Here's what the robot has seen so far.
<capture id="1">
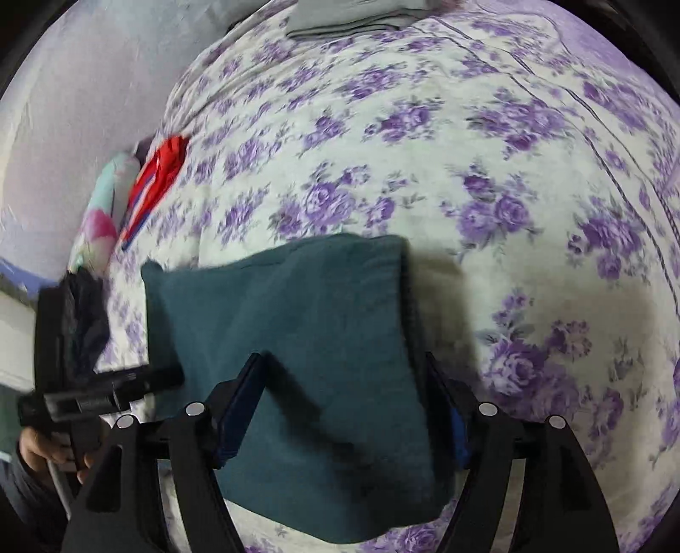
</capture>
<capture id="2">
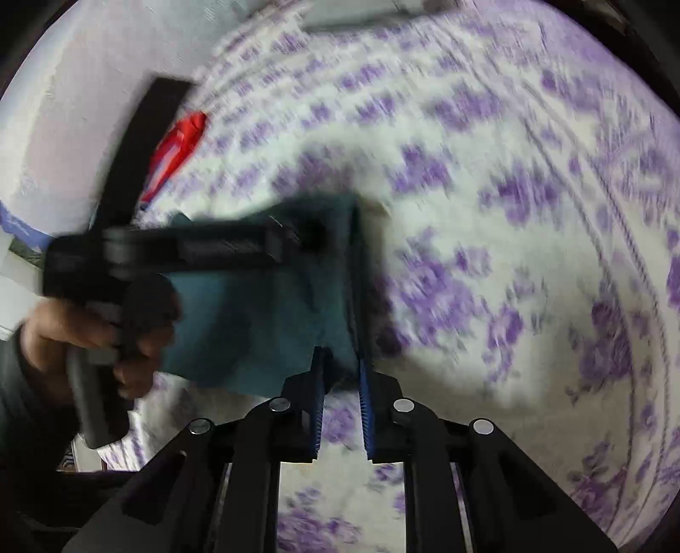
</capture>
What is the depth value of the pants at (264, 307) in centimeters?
17.7 cm
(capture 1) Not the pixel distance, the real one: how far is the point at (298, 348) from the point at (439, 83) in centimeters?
23.0 cm
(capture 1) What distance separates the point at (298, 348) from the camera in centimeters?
11.1 cm
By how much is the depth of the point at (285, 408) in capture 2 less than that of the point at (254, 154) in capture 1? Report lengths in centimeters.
16.7 cm
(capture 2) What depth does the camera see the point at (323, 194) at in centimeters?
19.2 cm
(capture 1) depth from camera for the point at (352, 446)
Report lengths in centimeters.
9.4 cm
